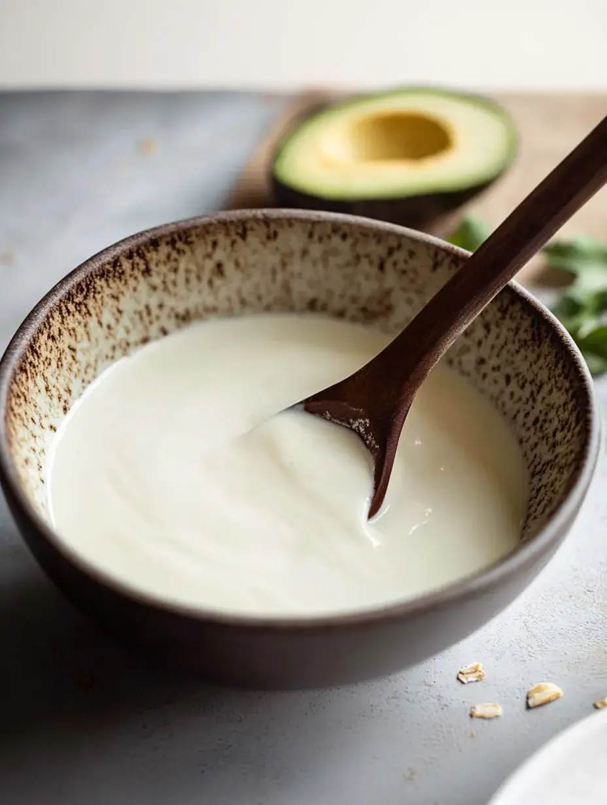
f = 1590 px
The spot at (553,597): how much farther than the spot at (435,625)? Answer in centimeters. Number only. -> 7.8
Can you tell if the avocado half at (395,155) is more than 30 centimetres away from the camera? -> Yes
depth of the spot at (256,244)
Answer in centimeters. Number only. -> 54.5
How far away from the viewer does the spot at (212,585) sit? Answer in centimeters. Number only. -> 46.6
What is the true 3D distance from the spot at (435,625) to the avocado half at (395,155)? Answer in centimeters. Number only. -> 29.4
